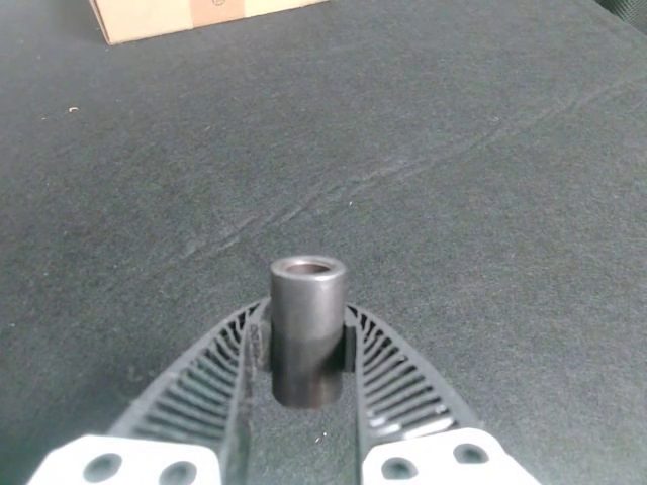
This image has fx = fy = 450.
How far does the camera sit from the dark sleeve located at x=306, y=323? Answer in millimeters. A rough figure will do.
117
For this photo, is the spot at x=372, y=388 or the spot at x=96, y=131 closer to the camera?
spot at x=372, y=388
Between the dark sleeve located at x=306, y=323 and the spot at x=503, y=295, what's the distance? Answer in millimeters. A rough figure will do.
160
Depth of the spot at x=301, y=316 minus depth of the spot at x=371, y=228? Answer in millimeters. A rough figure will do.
-145
